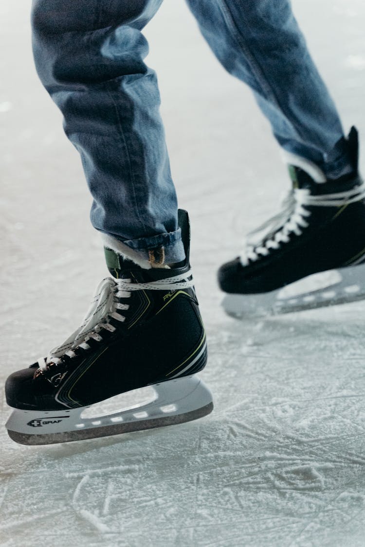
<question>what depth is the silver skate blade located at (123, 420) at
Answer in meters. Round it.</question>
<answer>1.36 meters, roughly.</answer>
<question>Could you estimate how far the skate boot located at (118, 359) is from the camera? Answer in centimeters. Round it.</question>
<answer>I'd estimate 133 centimeters.</answer>
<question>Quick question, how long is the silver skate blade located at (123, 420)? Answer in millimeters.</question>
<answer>290 millimeters or so.</answer>
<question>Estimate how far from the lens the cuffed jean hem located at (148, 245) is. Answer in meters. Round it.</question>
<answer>The cuffed jean hem located at (148, 245) sits about 1.31 meters away.</answer>
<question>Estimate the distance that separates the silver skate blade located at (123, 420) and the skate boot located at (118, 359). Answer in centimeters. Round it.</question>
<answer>Close to 9 centimeters.</answer>
